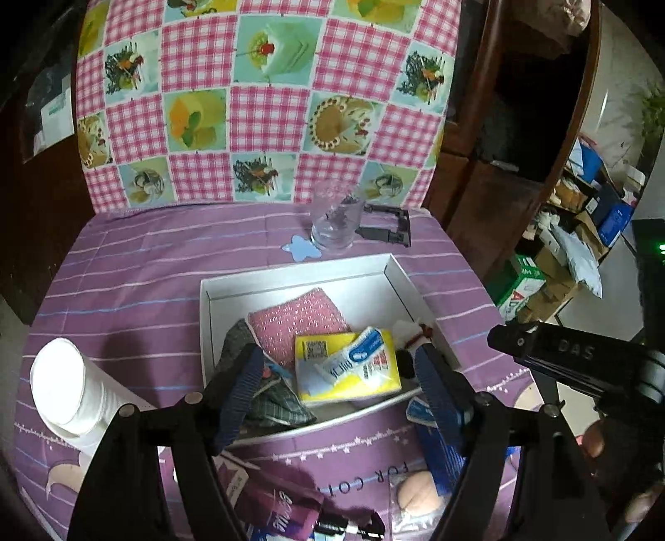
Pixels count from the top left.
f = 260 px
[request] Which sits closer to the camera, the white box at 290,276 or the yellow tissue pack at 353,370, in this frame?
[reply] yellow tissue pack
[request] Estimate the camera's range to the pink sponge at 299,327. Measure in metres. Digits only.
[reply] 0.283
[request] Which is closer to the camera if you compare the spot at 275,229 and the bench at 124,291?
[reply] bench at 124,291
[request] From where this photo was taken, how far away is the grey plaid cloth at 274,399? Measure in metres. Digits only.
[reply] 0.204
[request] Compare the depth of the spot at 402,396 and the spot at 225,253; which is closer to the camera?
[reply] spot at 402,396
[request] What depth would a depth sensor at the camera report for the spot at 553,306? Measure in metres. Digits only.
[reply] 0.889
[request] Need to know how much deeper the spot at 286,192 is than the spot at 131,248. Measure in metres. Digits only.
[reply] 0.134
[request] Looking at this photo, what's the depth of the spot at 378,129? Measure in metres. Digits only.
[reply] 0.379
